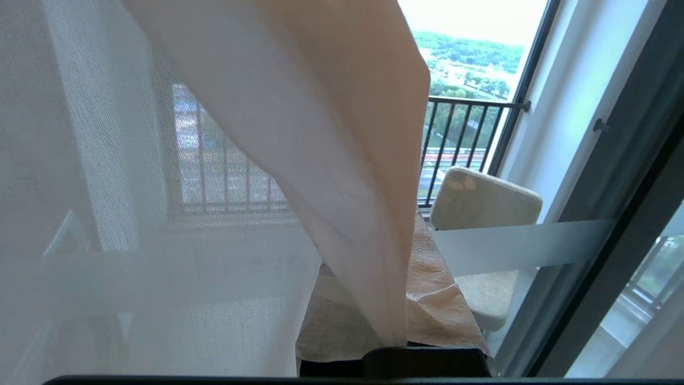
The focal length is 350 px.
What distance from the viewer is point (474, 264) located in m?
0.503
